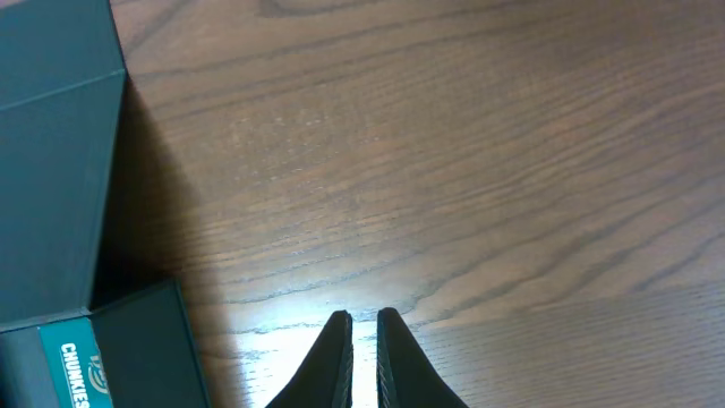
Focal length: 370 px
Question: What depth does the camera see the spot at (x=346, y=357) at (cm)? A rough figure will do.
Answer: 7

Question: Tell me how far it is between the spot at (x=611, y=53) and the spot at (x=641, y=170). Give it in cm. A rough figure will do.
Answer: 8

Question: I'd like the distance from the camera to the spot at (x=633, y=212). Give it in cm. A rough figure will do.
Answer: 24

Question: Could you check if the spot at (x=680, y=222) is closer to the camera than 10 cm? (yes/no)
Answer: No

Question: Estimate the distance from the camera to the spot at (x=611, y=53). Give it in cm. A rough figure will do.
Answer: 24

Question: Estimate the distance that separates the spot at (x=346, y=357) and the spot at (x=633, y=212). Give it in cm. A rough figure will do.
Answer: 25

